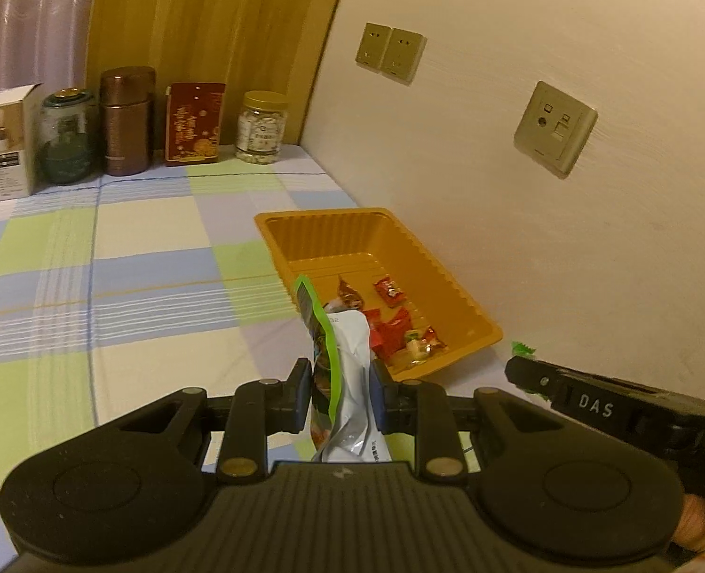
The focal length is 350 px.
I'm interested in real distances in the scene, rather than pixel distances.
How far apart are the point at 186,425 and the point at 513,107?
1.491 feet

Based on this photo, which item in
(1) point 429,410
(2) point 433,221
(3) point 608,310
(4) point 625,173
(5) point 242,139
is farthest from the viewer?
(5) point 242,139

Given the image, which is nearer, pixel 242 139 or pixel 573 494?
pixel 573 494

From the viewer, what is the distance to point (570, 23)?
0.258m

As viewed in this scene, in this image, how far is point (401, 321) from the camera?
407 millimetres

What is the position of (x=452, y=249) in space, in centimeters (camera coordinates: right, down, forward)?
(14.4, -5.4, 49.5)

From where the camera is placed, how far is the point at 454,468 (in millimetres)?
61

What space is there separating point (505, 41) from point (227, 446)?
0.496m

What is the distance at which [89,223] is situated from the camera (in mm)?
422

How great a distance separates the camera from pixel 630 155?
0.850ft

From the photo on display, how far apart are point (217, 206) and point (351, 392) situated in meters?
0.486

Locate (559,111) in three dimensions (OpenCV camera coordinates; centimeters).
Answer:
(23.5, -19.5, 31.0)

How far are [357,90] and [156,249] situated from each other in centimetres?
46.4

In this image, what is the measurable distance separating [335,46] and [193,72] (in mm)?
304

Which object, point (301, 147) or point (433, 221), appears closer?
point (433, 221)

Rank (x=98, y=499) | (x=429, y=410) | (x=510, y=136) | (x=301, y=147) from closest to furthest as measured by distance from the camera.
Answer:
1. (x=98, y=499)
2. (x=429, y=410)
3. (x=510, y=136)
4. (x=301, y=147)

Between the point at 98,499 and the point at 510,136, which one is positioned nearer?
the point at 98,499

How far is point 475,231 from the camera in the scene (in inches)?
17.95

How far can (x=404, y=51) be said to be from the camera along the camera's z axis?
1.568 ft

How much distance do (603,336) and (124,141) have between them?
77.6 centimetres

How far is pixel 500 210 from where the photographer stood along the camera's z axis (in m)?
0.417

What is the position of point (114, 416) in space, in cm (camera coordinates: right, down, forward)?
(-21.6, 12.0, 25.2)

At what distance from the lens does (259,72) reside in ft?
2.075
